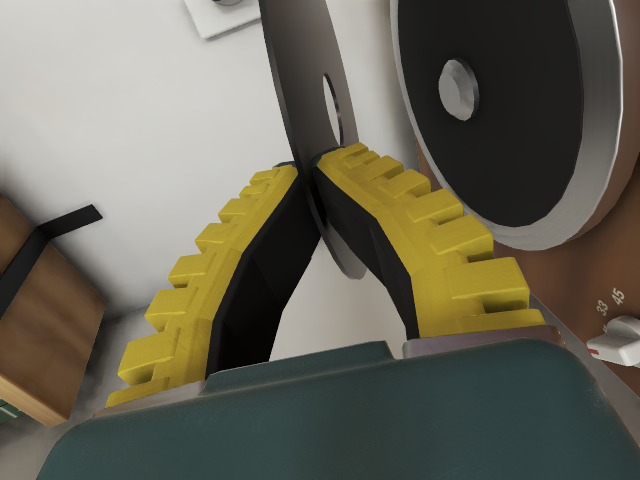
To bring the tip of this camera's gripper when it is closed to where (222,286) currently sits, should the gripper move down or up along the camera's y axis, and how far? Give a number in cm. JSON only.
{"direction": "down", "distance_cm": 2.9}

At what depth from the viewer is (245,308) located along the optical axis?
0.312 feet

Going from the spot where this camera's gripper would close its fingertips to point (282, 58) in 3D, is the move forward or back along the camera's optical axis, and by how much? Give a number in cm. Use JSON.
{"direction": "back", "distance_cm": 2.3}

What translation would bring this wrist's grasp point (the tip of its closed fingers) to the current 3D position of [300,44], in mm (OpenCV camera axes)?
(-7, -57, 4)

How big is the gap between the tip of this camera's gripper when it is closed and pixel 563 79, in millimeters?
102

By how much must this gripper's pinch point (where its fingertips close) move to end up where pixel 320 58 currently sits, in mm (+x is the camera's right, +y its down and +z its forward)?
(1, -70, 41)

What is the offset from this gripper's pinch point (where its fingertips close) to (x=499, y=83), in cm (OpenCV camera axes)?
(8.6, -5.7, 4.0)

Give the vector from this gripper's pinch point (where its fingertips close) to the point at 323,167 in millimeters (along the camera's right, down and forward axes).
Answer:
(1, -6, -16)

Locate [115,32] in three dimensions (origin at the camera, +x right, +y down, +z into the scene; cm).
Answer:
(-18.5, -18.8, 33.9)

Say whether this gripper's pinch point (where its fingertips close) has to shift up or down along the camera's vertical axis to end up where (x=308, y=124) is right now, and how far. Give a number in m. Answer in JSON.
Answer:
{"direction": "up", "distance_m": 0.024}

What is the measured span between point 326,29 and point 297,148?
0.134 meters

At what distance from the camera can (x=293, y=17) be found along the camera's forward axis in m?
0.140

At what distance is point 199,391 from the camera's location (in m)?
0.067

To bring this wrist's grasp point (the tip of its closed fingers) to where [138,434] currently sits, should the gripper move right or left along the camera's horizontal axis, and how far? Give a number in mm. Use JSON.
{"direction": "left", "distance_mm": 25}

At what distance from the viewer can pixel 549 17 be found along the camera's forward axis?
13.7cm

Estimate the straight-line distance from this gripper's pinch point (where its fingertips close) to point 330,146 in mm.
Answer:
38

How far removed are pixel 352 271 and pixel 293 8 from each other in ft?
0.357

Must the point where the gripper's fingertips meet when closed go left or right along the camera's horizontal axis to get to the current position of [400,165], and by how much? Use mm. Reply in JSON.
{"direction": "right", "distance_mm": 24}

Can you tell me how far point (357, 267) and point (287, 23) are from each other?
4.24 inches

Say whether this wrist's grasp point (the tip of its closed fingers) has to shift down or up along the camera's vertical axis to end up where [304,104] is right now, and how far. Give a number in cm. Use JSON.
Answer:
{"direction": "up", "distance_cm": 3.1}
